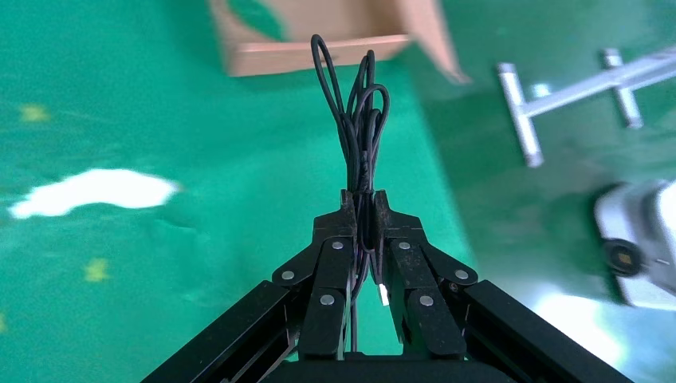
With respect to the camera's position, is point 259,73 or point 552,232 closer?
point 259,73

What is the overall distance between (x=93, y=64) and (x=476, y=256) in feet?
1.43

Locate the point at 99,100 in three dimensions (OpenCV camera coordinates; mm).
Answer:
(-196, -78, 281)

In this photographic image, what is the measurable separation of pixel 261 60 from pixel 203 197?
0.13 metres

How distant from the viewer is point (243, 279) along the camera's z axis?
0.31 m

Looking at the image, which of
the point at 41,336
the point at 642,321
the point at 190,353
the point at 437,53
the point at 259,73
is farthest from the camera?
the point at 642,321

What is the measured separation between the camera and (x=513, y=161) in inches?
18.72

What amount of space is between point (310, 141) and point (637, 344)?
1.955ft

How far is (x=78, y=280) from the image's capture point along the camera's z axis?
25.9 cm

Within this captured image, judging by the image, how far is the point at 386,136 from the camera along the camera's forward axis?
394mm

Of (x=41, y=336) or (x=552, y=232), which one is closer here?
(x=41, y=336)

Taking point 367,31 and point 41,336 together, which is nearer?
point 41,336

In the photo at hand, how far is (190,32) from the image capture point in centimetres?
31.8

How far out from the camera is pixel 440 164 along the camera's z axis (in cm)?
42.1

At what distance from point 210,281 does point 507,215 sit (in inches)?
14.55

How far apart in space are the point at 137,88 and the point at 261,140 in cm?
11.1

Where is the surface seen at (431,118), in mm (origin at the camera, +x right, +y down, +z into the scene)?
(112, -94, 424)

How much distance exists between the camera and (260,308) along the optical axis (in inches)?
3.43

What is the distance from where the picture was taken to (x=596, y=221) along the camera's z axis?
1.755ft

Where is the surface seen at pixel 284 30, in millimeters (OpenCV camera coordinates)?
(-58, -170, 358)

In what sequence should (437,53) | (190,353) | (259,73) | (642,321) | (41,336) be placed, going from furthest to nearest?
1. (642,321)
2. (437,53)
3. (259,73)
4. (41,336)
5. (190,353)

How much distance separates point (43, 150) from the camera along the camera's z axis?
0.26m

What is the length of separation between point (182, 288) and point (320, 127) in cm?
19.9
